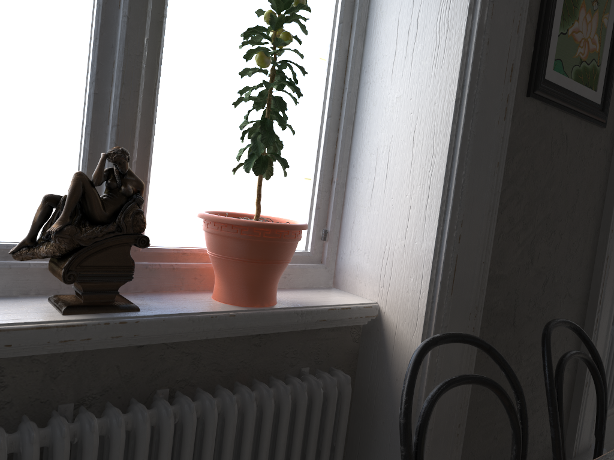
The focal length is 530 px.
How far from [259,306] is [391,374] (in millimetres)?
437

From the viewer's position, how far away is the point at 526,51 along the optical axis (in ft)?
4.92

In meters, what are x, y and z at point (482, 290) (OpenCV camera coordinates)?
(0.42, 0.17, 1.46)

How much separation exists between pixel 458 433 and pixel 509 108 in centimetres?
91

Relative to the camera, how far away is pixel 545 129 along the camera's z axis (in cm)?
162

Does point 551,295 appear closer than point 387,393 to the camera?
No

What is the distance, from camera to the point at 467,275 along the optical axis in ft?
4.65

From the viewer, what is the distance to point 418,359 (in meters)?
1.10

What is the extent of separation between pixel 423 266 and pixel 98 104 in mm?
862

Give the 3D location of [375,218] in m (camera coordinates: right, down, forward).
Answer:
(0.13, -0.03, 1.52)

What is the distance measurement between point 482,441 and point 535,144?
92 centimetres

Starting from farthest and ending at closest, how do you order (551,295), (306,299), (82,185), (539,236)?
1. (551,295)
2. (539,236)
3. (306,299)
4. (82,185)

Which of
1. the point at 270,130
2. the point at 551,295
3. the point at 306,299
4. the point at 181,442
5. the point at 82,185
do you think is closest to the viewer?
the point at 82,185

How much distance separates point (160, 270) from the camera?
1.28 metres

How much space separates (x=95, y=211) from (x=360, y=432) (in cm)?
96

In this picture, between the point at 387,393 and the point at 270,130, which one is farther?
the point at 387,393

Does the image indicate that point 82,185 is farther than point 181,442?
No

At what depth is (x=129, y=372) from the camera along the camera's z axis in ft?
3.63

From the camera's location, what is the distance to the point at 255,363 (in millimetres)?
1309

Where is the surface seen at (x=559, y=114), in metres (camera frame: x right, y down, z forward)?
(0.72, -0.36, 1.66)

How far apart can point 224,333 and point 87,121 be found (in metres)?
0.56

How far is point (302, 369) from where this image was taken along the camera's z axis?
1.40 meters

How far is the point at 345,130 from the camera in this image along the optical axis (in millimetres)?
1594
